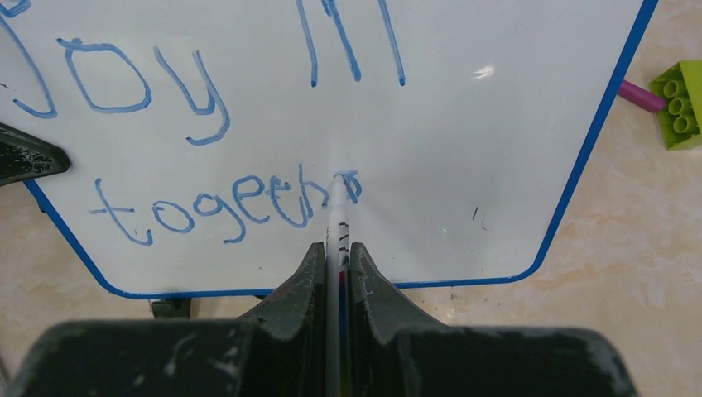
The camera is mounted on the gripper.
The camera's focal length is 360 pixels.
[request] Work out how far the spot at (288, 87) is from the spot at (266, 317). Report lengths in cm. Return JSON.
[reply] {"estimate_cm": 11.8}
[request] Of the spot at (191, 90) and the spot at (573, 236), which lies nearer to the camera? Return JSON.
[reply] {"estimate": "spot at (191, 90)"}
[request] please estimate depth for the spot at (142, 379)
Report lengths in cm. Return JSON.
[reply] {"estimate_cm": 3.1}
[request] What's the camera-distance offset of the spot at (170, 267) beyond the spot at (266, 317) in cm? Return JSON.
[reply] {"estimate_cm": 15.8}
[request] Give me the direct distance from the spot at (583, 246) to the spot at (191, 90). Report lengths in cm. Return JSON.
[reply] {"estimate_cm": 29.1}
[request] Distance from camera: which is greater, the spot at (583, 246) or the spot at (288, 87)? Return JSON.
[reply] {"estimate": "spot at (583, 246)"}
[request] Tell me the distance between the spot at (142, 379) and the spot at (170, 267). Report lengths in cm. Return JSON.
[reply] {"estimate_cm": 22.4}
